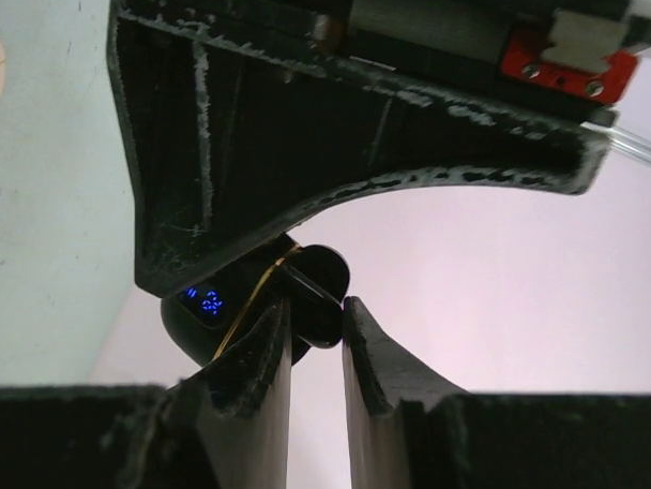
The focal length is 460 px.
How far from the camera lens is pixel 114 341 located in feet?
2.411

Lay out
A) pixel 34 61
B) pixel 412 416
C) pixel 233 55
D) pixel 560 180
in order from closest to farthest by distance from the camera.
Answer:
pixel 412 416
pixel 560 180
pixel 233 55
pixel 34 61

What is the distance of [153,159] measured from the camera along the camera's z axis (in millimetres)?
119

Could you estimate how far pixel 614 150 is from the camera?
883mm

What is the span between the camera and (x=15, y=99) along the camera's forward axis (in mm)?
311

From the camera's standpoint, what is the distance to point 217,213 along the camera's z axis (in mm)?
118

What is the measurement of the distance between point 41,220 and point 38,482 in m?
0.442

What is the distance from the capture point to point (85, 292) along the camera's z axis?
0.567m

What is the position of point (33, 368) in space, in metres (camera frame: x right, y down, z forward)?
(-0.327, 0.139, 0.506)

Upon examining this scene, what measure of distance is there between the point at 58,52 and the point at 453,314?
68.2 centimetres

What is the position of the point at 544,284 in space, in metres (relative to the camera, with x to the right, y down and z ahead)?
(0.393, 0.072, 0.830)

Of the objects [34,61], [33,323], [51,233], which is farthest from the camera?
[33,323]

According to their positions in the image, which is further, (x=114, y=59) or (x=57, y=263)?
(x=57, y=263)

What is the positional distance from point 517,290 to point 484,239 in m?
0.106

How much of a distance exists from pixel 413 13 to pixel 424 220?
0.762 meters

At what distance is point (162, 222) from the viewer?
12.7 centimetres

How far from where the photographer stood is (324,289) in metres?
0.144

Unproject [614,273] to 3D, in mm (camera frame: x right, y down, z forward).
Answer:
(530, 54, 847)

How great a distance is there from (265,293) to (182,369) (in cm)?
67.0

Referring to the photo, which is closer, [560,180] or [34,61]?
[560,180]

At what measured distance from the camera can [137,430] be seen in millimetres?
32

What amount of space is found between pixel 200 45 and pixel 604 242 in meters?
0.936

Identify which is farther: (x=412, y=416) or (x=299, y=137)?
(x=299, y=137)
